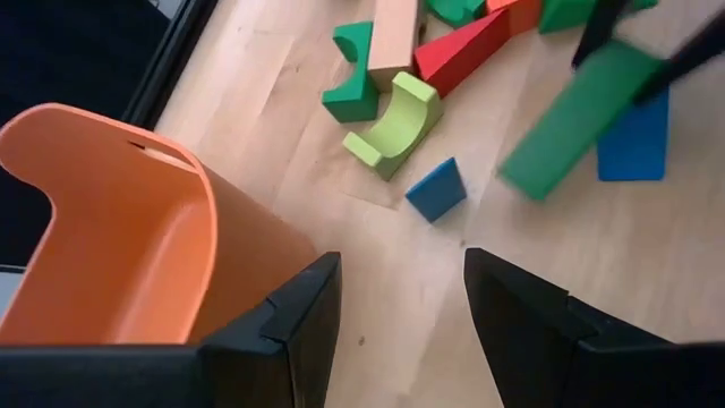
the point at (241, 215) camera depth (centimeters):
16.0
camera-nearest of the point at (471, 159) and the point at (653, 297):
point at (653, 297)
the point at (547, 251)/the point at (315, 294) closer to camera:
point at (315, 294)
estimated depth of the point at (688, 281) (centimeters):
17.6
the point at (470, 197) → the point at (315, 294) length (centimeters):
16.5
distance from camera to the point at (470, 197) (centimeters):
22.3
the point at (241, 215) to the point at (688, 281) dist (centimeters):
21.4
